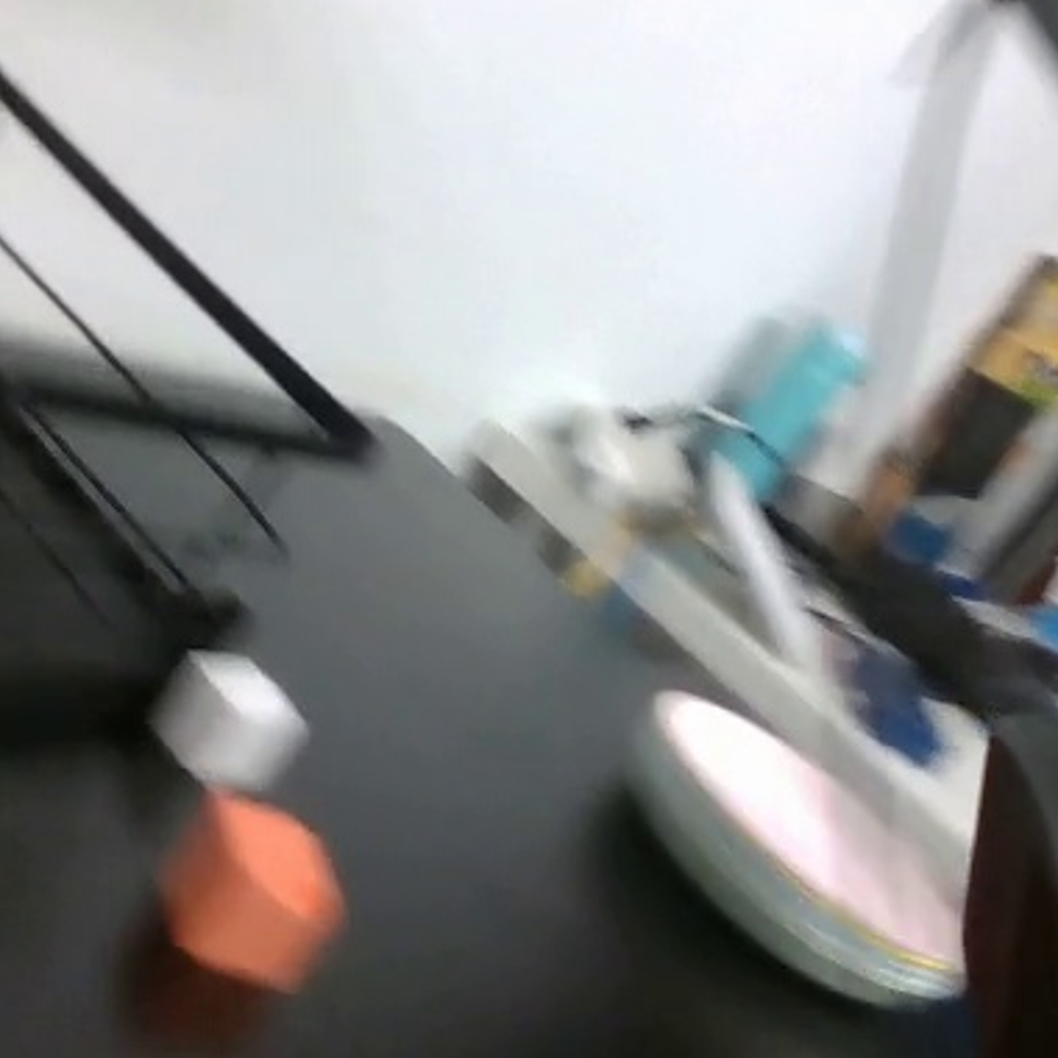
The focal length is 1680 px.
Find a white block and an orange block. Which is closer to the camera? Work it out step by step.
White block: pixel (226, 722), depth ≈ 63.3 cm
Orange block: pixel (251, 897), depth ≈ 53.6 cm
Comparison: 53.6 < 63.3
Answer: orange block
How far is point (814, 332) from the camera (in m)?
1.89
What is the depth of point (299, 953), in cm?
55.8
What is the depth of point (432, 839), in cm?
71.6
